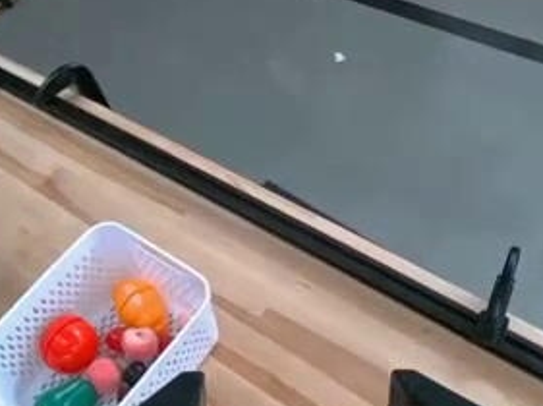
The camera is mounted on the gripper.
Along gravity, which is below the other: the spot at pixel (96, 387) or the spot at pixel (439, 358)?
The spot at pixel (439, 358)
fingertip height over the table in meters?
0.434 m
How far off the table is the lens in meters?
0.539 m
